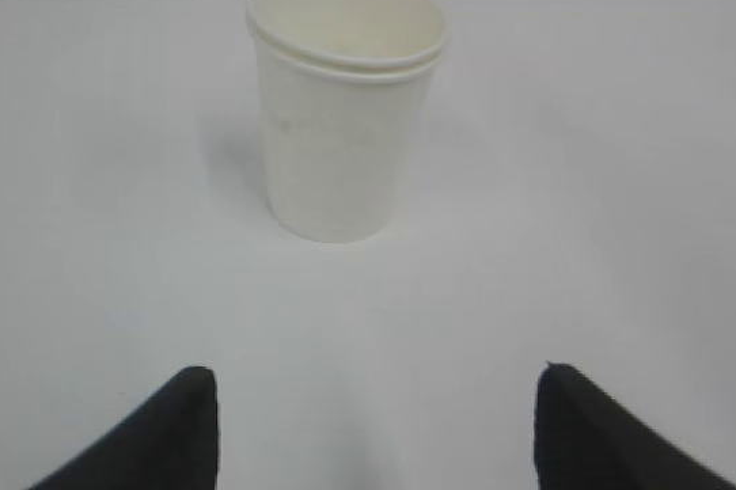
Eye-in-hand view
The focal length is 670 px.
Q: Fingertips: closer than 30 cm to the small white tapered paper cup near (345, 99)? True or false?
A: true
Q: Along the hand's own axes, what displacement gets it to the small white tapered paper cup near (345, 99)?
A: left 0.9 cm, up 3.7 cm, forward 11.8 cm
